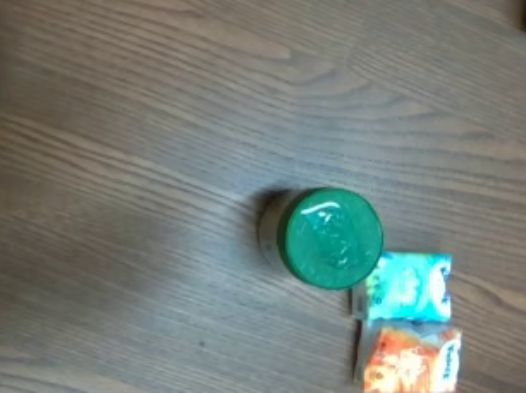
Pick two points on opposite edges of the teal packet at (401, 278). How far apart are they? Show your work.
Real span ≈ 4.8 cm
Edge pixels: (401, 319), (402, 253)
Span in the image = √((402 − 401)² + (319 − 253)²) = 66 px
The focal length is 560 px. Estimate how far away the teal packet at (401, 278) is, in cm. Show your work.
Depth = focal length × real span ÷ span in the image = 560 × 4.8 ÷ 66 = 40.7 cm
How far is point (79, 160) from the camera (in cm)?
41.3
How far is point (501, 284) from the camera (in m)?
0.463
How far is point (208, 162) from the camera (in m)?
0.428
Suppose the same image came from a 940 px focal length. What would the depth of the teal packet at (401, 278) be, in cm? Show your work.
Depth = focal length × real span ÷ span in the image = 940 × 4.8 ÷ 66 = 68.4 cm
